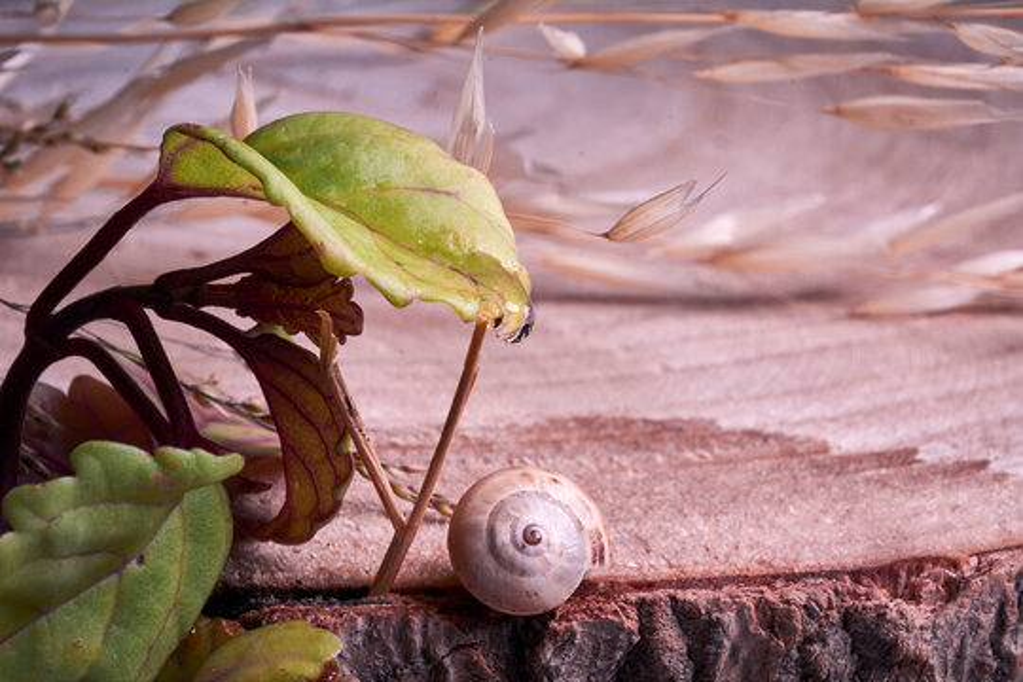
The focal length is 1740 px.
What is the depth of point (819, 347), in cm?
25.3
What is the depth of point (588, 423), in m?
0.22
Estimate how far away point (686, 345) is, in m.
0.25
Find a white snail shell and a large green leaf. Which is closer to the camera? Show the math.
White snail shell: at (525, 540), depth ≈ 17.1 cm
Large green leaf: at (370, 207), depth ≈ 14.6 cm
Comparison: 14.6 < 17.1
Closer to the camera: large green leaf
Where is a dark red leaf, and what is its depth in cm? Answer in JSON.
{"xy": [294, 427], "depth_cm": 16.6}
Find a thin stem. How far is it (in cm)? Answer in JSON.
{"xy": [432, 470], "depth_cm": 16.9}
